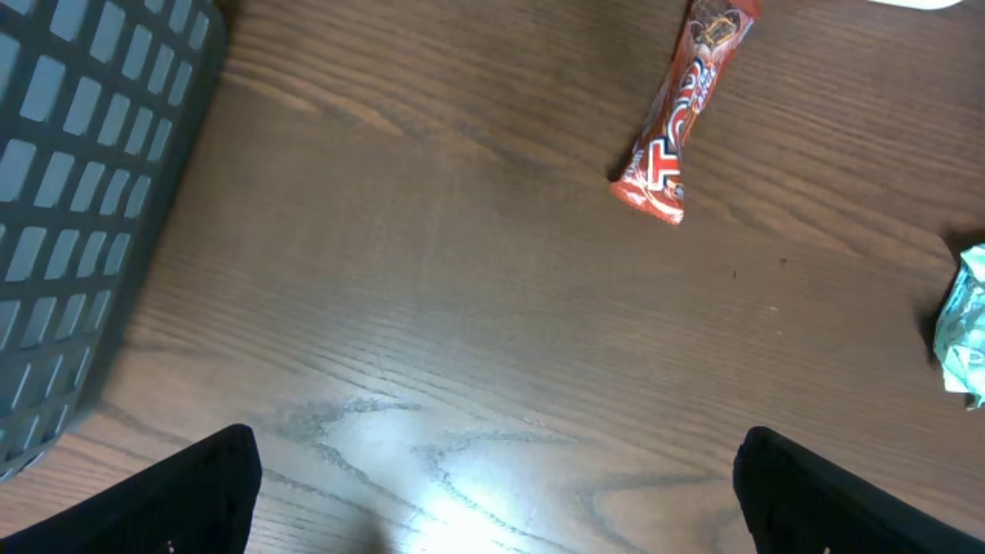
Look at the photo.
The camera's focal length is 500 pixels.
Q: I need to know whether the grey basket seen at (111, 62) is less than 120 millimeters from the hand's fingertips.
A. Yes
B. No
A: B. No
